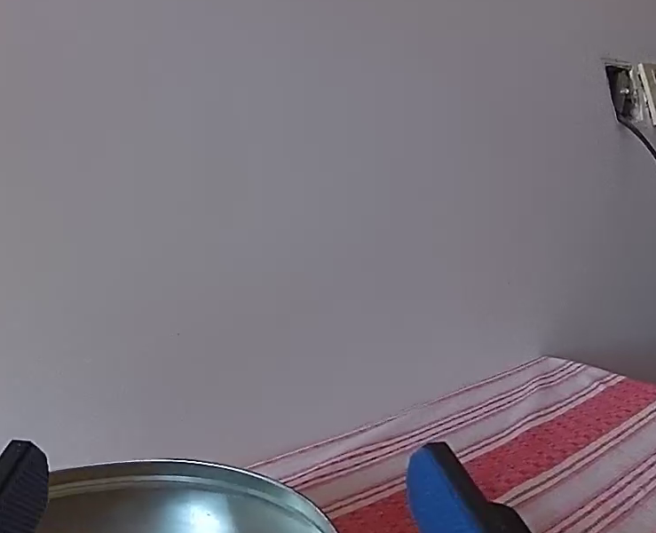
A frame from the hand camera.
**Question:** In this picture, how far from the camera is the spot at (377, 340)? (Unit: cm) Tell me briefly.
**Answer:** The spot at (377, 340) sits 47.1 centimeters from the camera.

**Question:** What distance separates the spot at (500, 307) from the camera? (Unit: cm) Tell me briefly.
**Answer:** From where the picture was taken, the spot at (500, 307) is about 53.7 centimeters away.

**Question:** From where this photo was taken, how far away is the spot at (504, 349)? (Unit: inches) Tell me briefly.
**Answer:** Looking through the camera, the spot at (504, 349) is about 21.4 inches away.

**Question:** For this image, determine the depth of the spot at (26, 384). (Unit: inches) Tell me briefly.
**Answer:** The spot at (26, 384) lies at roughly 13.6 inches from the camera.

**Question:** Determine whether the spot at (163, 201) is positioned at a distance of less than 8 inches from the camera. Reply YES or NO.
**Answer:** NO

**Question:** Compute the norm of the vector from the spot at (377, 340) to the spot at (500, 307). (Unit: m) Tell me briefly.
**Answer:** distance from the spot at (377, 340) to the spot at (500, 307) is roughly 0.150 meters

